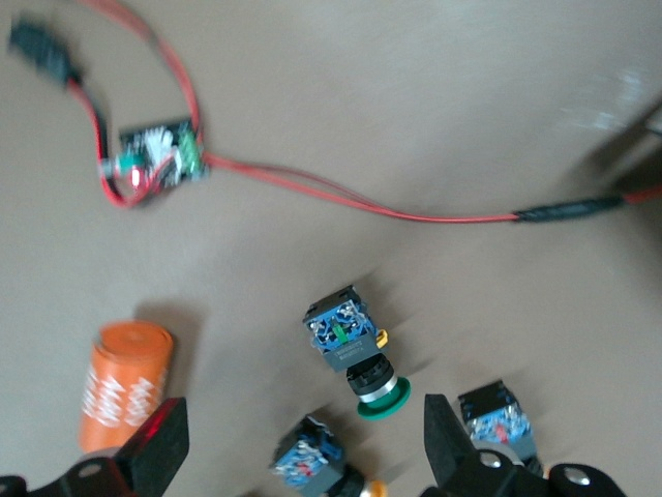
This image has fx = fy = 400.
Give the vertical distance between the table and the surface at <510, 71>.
About 0.000 m.
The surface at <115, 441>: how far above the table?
About 0.041 m.
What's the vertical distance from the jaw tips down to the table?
About 0.105 m.
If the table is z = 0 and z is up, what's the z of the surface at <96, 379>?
About 0.041 m.
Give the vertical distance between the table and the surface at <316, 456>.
About 0.026 m.
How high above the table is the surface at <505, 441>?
About 0.031 m.
